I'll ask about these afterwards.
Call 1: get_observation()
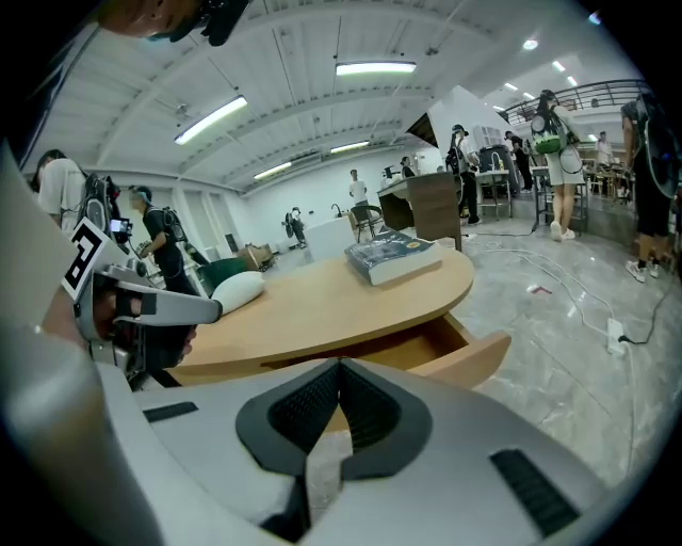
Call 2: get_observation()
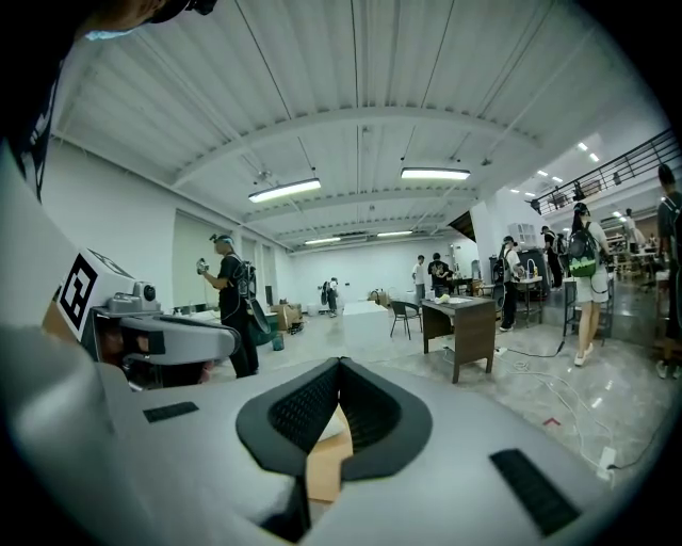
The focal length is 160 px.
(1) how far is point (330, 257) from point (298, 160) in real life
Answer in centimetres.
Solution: 315
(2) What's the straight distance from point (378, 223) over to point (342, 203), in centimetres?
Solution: 180
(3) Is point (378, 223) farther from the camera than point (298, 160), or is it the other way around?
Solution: point (378, 223)
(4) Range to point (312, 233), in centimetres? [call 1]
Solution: 237
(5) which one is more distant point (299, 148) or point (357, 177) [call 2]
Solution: point (357, 177)
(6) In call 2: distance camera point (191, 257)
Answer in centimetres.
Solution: 220
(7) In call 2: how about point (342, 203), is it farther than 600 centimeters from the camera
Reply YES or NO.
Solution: NO
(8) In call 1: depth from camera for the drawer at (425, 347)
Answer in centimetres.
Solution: 25
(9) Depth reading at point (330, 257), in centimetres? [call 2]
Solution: 491
